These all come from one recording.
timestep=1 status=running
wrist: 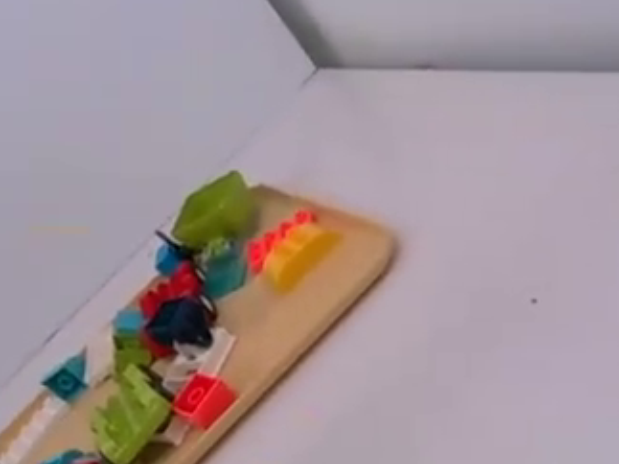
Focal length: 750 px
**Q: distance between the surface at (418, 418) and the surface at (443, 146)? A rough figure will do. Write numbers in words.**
Twenty-six centimetres.

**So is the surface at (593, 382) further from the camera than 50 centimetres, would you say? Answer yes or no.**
No.

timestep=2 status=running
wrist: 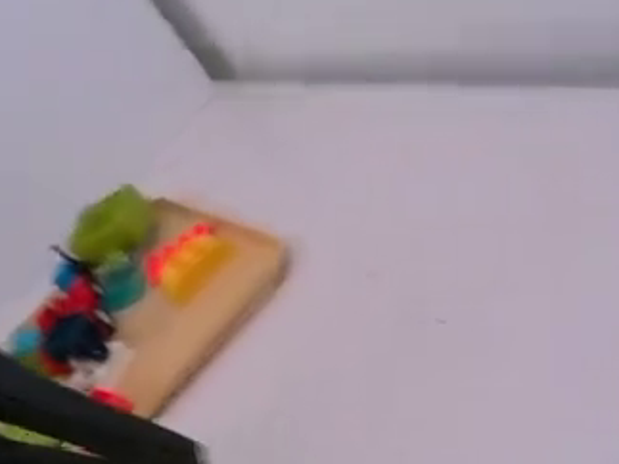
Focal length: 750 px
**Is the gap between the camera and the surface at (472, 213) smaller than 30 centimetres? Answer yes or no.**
No.

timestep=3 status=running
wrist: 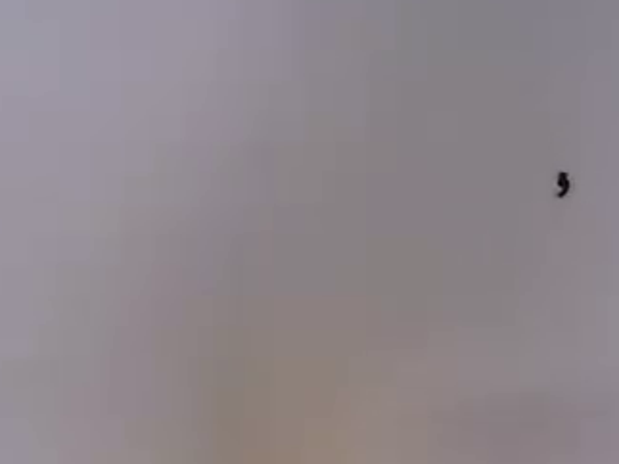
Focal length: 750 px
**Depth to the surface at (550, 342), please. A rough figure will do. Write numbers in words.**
Twelve centimetres.

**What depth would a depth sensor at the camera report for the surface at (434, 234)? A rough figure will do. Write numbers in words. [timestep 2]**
Forty-six centimetres.

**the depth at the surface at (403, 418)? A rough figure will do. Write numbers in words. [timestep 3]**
Twelve centimetres.

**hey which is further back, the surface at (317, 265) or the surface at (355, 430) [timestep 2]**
The surface at (317, 265).

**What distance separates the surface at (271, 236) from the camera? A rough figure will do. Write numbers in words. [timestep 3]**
Twelve centimetres.

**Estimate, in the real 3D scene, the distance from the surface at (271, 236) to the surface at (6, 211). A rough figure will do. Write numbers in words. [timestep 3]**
Four centimetres.

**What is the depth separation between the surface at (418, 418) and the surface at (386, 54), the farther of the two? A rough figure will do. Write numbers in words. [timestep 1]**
Forty centimetres.

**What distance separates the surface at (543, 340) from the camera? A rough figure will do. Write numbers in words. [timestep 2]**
Thirty-six centimetres.

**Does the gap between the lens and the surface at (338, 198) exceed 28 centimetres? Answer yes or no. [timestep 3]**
No.

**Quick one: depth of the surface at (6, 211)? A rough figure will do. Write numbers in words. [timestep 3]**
Twelve centimetres.

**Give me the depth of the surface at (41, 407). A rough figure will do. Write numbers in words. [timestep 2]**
Fifteen centimetres.

